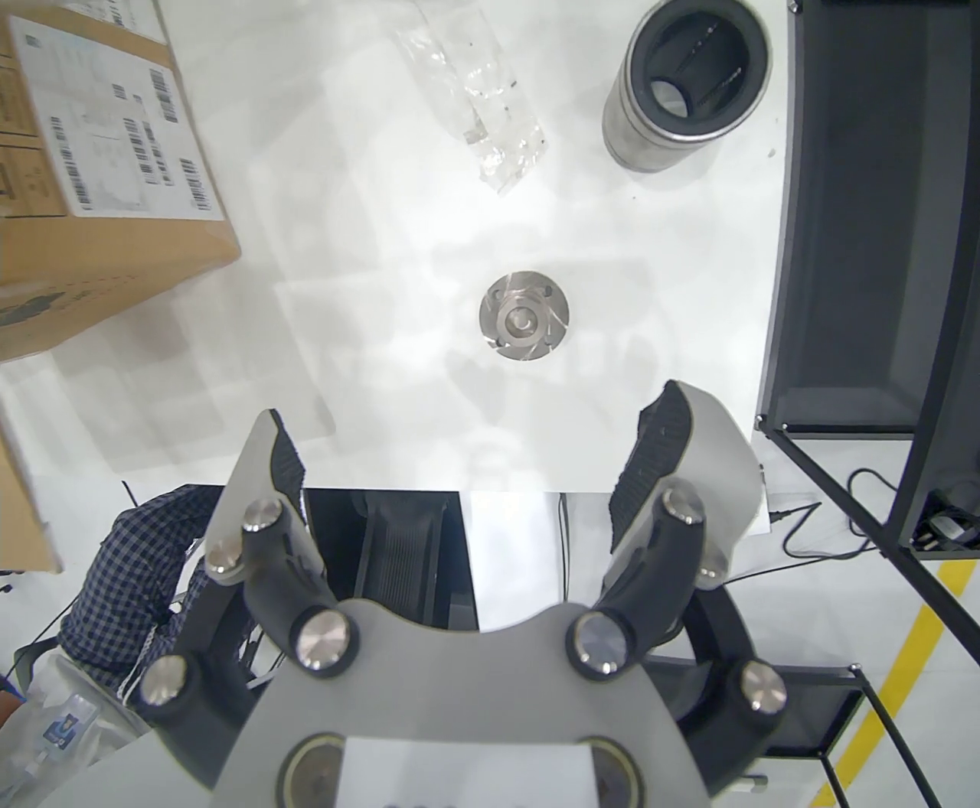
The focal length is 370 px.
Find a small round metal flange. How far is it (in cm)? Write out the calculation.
Location: (524, 316)
Opposite edges: (492, 283), (556, 348)
Size in the image = √((556 - 492)² + (348 - 283)²) = 91 px
Real size ≈ 5.8 cm
Distance from the camera = focal length · real size / size in the image = 370 · 5.8 / 91 = 23.6 cm
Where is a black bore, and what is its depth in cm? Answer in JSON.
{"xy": [684, 84], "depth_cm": 16.7}
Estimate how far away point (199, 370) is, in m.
0.311
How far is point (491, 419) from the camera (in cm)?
26.8
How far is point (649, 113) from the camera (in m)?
0.127
